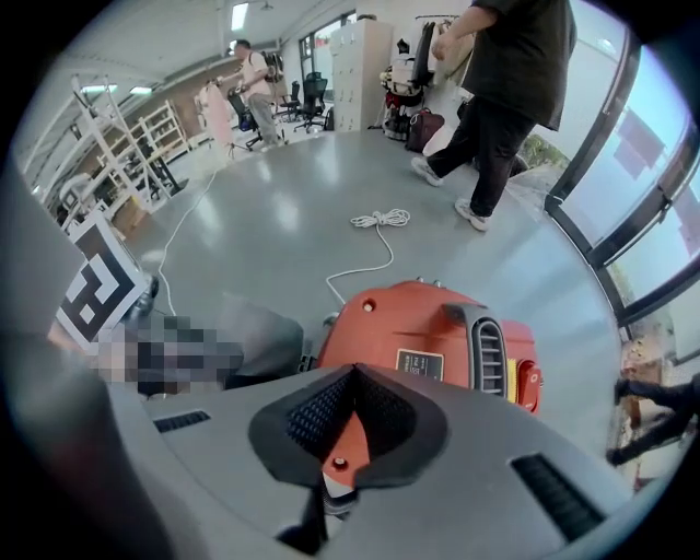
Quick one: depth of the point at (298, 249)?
about 70.4 centimetres
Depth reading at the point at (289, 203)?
about 86.0 centimetres
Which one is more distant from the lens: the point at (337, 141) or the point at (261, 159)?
the point at (337, 141)
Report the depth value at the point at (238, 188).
about 96.2 centimetres
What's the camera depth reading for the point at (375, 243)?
about 73.4 centimetres
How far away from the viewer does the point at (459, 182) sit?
about 110.3 centimetres
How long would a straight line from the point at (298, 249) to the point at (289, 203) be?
about 36.5 centimetres
